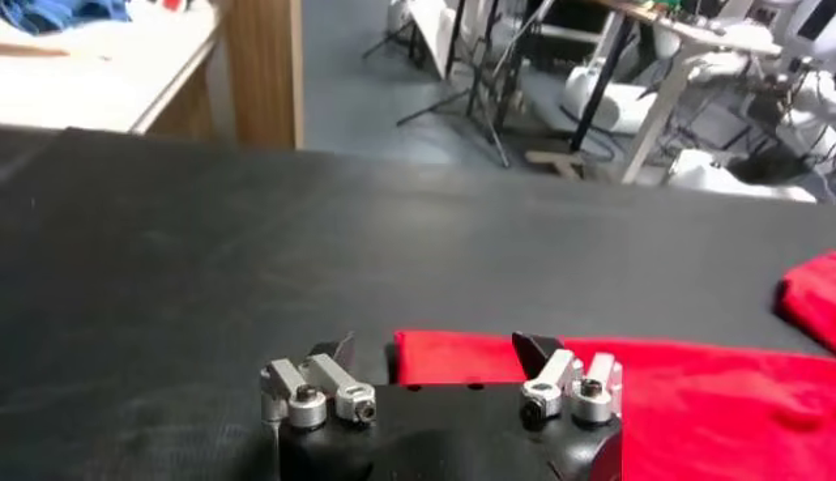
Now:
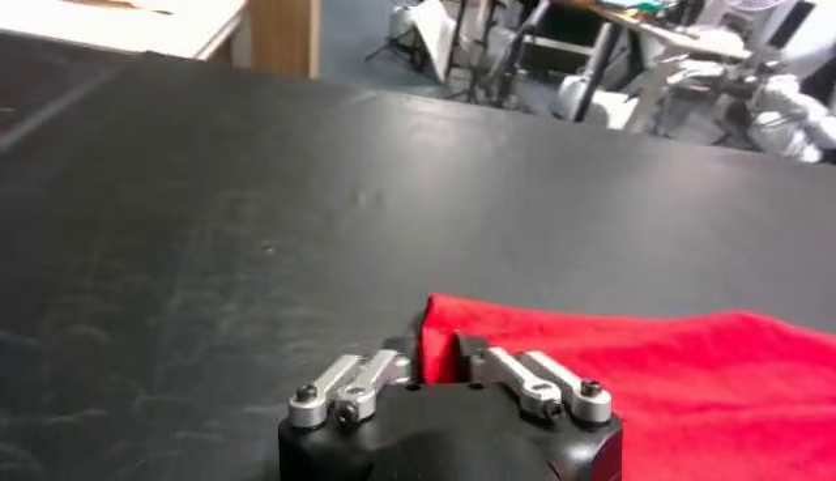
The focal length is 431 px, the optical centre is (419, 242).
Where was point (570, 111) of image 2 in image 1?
[578, 107]
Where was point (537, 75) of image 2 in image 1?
[542, 64]
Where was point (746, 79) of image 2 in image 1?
[778, 77]
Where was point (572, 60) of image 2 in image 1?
[579, 48]
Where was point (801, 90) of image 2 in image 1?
[835, 84]
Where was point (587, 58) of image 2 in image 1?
[594, 45]
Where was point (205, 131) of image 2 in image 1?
[125, 266]
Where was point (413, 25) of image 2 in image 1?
[411, 18]
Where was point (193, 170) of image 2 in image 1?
[94, 352]
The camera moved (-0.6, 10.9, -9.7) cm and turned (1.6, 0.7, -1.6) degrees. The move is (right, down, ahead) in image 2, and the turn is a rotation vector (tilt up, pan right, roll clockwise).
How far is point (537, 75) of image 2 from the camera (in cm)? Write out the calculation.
Match in image 1: (542, 64)
Lens distortion: small
With the camera's turn undone = (542, 64) rotated by (-1.6, -0.7, 1.6) degrees = (540, 82)
Shift in y = 82 − 75 = 7 px, too small to triangulate
Depth by eye ≈ 368.2 cm
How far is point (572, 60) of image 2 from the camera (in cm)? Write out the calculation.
Match in image 1: (579, 48)
Lens distortion: small
With the camera's turn undone = (579, 48) rotated by (-1.6, -0.7, 1.6) degrees = (576, 67)
Shift in y = 67 − 60 = 7 px, too small to triangulate
Depth by eye ≈ 365.9 cm
